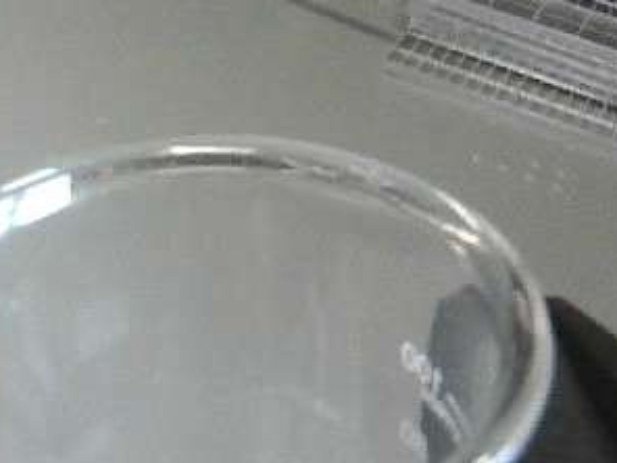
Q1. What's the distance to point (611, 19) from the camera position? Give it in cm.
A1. ~235 cm

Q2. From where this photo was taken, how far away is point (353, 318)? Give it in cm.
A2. ~12 cm

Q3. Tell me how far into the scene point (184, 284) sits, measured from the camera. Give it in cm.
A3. ~12 cm

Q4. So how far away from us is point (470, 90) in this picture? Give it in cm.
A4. ~228 cm

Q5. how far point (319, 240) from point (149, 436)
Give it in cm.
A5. ~3 cm

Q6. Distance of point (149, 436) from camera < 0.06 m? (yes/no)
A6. no

